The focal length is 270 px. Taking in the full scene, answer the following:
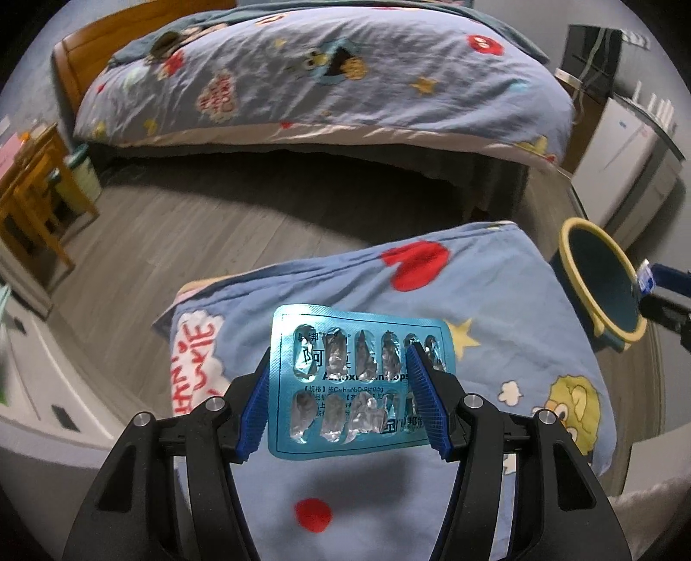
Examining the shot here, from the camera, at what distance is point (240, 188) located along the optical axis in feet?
2.49

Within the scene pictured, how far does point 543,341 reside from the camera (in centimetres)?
26.1

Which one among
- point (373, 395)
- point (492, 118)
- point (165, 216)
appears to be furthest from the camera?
point (165, 216)

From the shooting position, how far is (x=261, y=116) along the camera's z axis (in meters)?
0.53

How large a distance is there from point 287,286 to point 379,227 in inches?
17.58

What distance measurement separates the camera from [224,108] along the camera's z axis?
1.762ft

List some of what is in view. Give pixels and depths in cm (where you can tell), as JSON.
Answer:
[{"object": "bin", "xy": [575, 242]}, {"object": "blue cartoon blanket", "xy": [389, 294], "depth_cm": 29.3}, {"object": "blue blister pack", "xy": [346, 397], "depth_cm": 10.4}, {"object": "large bed", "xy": [328, 78], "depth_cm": 44.0}]

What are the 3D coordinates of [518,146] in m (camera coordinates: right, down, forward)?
(0.282, -0.228, 0.325)

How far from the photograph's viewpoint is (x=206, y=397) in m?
0.21

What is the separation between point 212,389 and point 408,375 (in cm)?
19.8

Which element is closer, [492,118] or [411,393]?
[411,393]

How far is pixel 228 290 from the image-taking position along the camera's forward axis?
0.920ft

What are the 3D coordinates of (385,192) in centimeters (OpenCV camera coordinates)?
(11.7, -27.7, 75.3)

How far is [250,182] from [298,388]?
0.82 meters

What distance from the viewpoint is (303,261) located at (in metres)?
0.30

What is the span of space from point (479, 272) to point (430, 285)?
0.08 meters

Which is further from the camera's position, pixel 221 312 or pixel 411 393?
pixel 221 312

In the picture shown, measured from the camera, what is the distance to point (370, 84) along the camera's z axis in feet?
1.39
